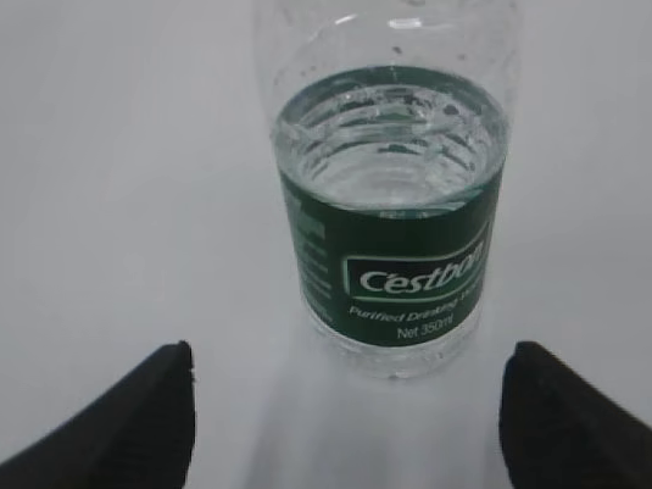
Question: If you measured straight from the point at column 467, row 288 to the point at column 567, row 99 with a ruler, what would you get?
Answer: ~16.1 cm

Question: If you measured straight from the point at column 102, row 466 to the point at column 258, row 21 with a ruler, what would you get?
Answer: ~32.5 cm

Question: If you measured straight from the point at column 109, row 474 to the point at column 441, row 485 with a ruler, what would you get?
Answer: ~11.1 cm

